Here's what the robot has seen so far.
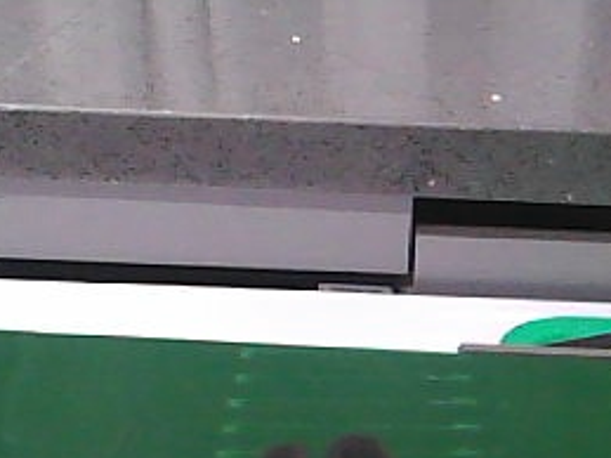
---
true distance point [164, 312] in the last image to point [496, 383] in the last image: 23.5 centimeters
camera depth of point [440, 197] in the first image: 58.2 centimeters
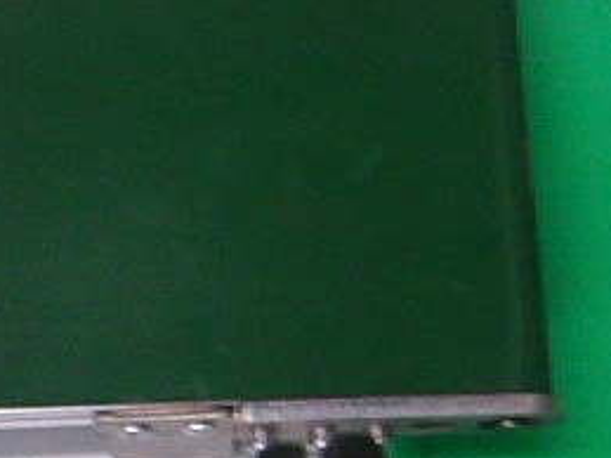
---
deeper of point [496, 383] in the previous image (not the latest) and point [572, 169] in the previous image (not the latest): point [572, 169] in the previous image (not the latest)
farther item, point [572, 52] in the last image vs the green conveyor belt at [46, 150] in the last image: point [572, 52] in the last image
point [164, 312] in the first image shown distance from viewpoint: 58.3 centimeters
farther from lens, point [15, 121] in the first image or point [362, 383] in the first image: point [15, 121] in the first image
